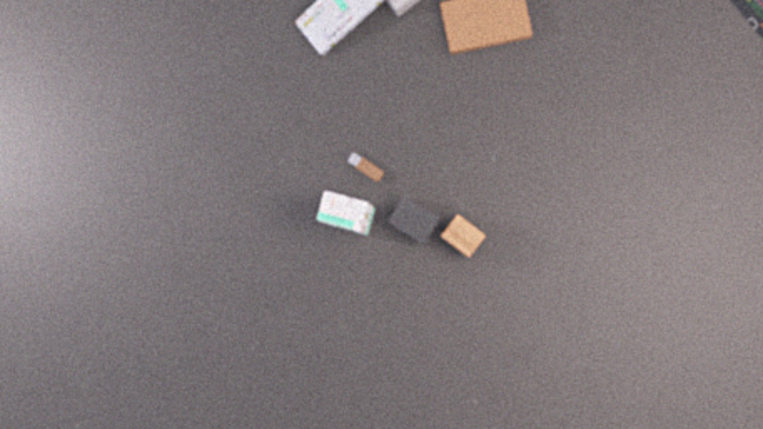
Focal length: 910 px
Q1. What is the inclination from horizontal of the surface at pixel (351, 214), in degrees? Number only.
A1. 0

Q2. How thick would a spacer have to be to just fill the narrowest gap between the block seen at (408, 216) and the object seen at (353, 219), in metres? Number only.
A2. 0.022

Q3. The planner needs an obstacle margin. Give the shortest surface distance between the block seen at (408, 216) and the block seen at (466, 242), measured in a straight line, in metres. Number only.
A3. 0.013

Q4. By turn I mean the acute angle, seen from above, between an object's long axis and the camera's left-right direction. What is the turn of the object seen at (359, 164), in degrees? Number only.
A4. 35

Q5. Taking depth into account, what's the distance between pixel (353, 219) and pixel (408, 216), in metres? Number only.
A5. 0.078

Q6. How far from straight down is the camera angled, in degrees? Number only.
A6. 7

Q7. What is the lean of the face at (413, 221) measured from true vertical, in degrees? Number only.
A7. 90

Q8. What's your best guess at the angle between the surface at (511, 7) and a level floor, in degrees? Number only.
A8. 0

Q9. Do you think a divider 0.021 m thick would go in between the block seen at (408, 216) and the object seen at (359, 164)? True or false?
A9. true

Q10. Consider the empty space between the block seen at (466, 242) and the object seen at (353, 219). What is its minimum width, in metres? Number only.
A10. 0.088

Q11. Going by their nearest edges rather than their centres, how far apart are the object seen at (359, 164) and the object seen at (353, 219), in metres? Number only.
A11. 0.032

